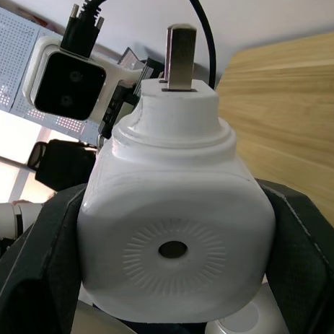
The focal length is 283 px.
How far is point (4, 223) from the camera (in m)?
0.309
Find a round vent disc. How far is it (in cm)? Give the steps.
Pixel: (171, 250)
Opposite edges: (122, 256), (227, 256)
Size in the image = 227 − 122 = 105 px
Real size ≈ 3.0 cm
Distance = focal length × real size / size in the image = 283 × 3.0 / 105 = 8.1 cm
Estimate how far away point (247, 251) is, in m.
0.078
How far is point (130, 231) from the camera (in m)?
0.074
